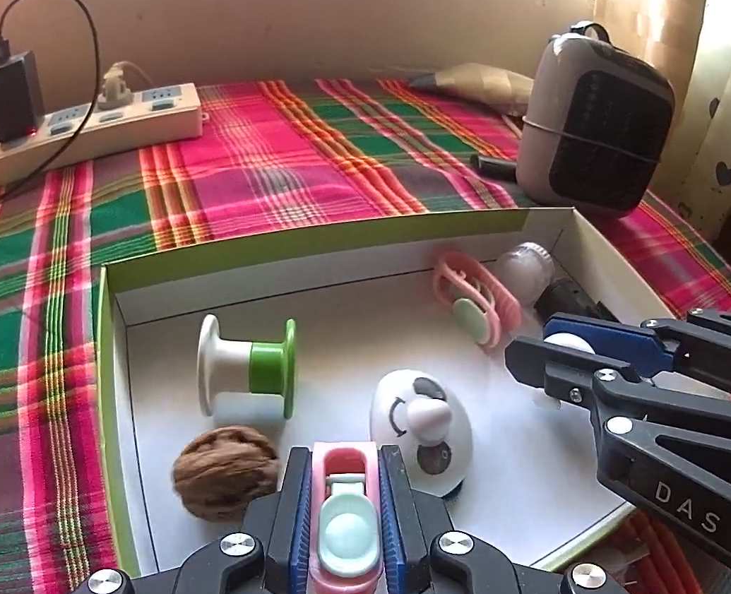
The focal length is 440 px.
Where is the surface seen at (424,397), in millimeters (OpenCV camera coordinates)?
(19, 31, 134)

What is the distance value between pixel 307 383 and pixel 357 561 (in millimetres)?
77

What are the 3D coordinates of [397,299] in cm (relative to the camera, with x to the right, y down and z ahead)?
(1.5, 0.1, 19.8)

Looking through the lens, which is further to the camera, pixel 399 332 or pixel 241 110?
pixel 241 110

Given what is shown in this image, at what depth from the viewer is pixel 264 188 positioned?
25.2 cm

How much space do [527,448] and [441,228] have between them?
0.104 metres

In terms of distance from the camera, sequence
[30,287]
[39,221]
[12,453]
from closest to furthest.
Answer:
[12,453] < [30,287] < [39,221]

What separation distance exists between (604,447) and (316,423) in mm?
95

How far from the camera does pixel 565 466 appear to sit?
5.87 inches

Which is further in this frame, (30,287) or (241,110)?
(241,110)

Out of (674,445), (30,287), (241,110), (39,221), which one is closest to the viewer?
(674,445)

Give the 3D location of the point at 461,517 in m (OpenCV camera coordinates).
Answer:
(0.033, 0.073, 0.130)

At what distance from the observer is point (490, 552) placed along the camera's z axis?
7.0cm

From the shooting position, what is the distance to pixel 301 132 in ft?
1.076

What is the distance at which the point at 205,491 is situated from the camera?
10.3 cm

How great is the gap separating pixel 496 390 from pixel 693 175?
0.838m

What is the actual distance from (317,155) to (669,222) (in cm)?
34.5

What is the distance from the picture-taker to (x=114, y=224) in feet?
0.699

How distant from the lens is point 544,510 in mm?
135

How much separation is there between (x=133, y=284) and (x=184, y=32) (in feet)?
1.272

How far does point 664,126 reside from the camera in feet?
0.809

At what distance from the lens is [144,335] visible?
16.0 cm
